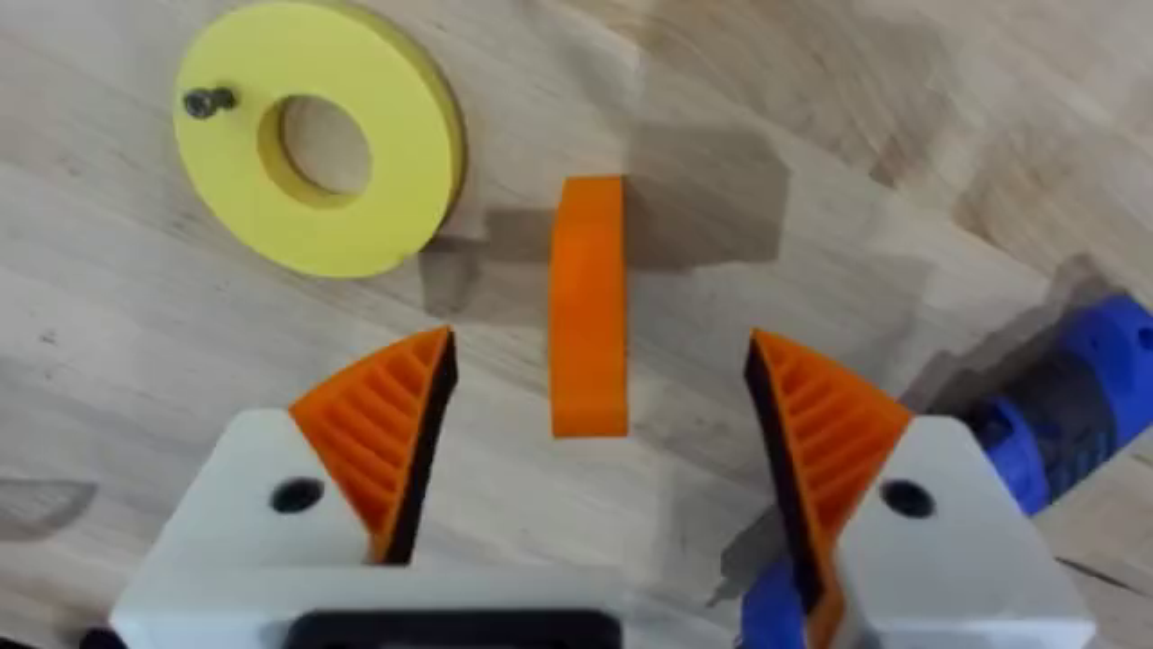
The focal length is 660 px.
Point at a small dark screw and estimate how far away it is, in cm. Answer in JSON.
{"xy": [209, 103], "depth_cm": 19.2}
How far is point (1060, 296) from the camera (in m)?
0.24
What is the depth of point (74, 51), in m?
0.21
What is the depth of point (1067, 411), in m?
0.22
